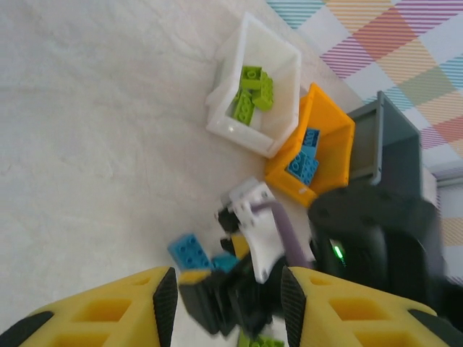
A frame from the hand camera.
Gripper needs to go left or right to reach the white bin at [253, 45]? right
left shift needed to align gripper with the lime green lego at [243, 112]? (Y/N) N
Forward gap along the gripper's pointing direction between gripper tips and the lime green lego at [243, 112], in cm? 37.9 cm
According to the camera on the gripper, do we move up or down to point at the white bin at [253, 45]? up
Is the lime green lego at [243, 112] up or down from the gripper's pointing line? down
